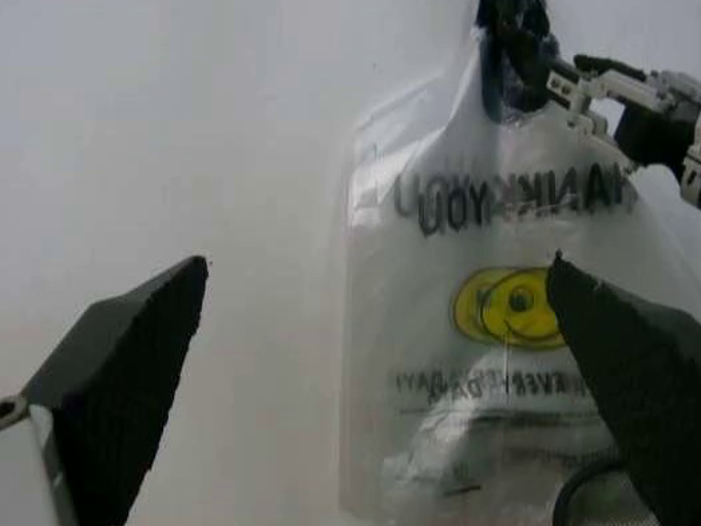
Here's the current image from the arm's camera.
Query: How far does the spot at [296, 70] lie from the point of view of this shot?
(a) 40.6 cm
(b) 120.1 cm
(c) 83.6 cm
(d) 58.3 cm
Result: (a)
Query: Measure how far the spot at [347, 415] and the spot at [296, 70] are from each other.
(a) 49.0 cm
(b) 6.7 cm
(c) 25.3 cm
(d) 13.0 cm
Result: (c)
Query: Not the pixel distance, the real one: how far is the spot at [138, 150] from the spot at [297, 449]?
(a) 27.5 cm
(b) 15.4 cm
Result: (a)
